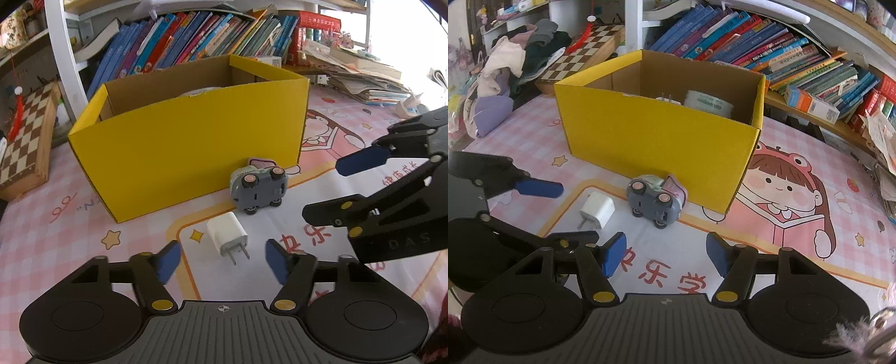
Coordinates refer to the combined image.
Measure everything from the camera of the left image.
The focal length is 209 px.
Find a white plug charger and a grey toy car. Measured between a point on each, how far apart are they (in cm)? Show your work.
White plug charger: at (228, 237), depth ≈ 17.0 cm
Grey toy car: at (259, 186), depth ≈ 19.8 cm
Offset in the image plane ≈ 5.2 cm
Depth offset = 19.8 − 17.0 = 2.8 cm
Total distance = √(offset in the image plane² + depth offset²) = √(5.2² + 2.8²) = 5.9 cm
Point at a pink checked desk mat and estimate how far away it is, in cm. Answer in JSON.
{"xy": [56, 224], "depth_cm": 21.9}
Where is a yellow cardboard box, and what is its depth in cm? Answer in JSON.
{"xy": [193, 145], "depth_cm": 18.7}
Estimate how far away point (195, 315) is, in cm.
5.6
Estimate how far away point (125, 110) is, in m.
0.319
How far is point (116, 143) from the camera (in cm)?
15.6
